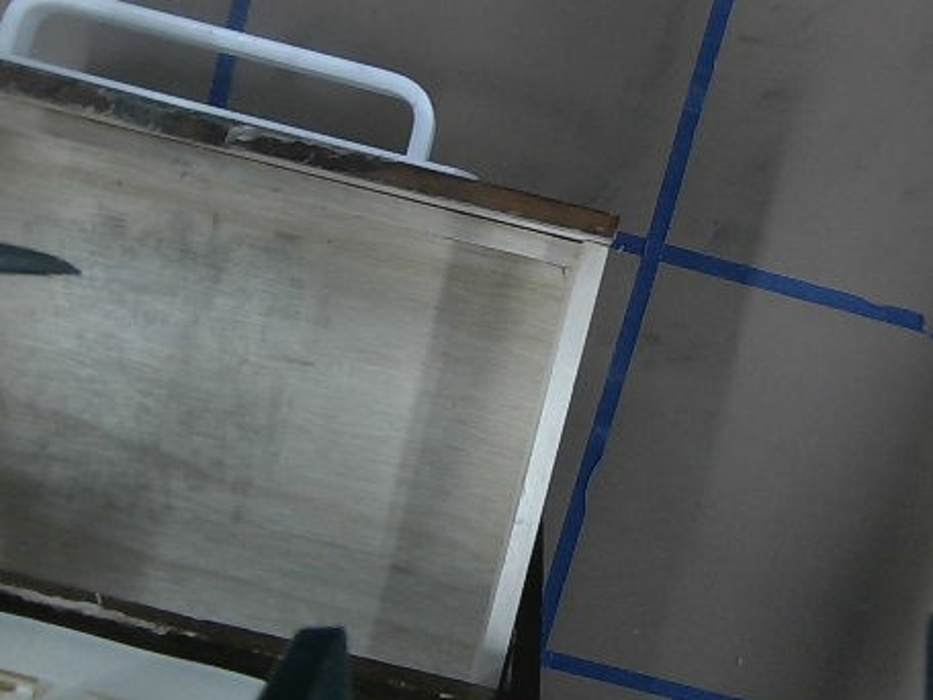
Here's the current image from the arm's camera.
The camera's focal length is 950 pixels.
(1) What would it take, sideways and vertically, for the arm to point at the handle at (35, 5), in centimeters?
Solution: Jog 21.0 cm to the left and 14.6 cm up.
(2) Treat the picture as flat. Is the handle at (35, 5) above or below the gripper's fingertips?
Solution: In the picture, the handle at (35, 5) is above the gripper's fingertips.
